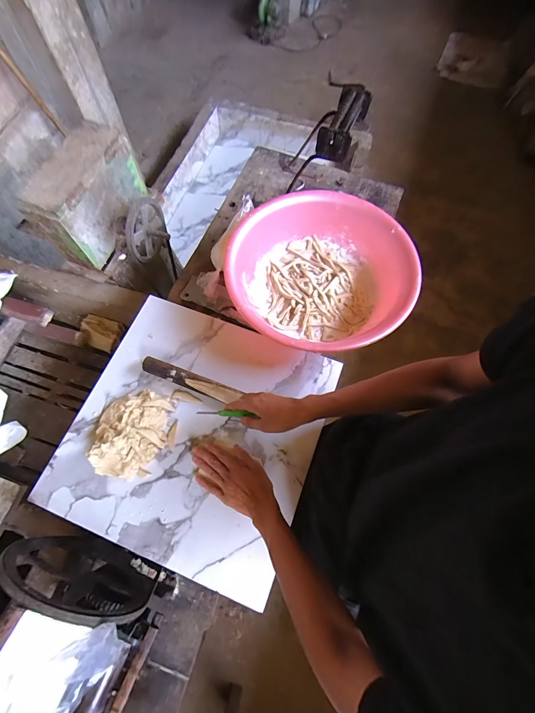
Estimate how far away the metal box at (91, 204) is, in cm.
94.7
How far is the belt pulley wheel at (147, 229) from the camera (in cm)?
103.0
